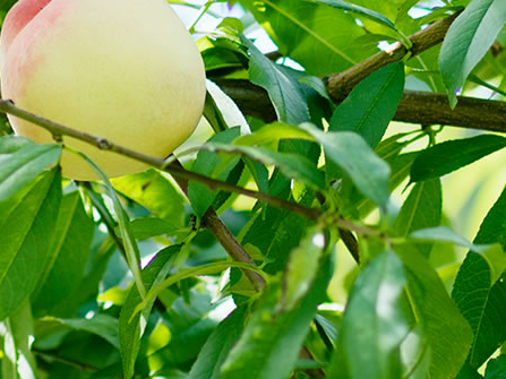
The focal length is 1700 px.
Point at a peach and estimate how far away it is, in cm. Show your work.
Position in the image: (101, 67)
Endpoints: (19, 2), (187, 135)
Size in the image = √((187 - 19)² + (135 - 2)²) = 214 px
Physical size ≈ 7.4 cm
Depth = focal length × physical size / size in the image = 1700 × 7.4 / 214 = 58.8 cm
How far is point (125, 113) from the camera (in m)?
0.576
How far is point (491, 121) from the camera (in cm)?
65.9
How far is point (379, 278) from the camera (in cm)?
45.0
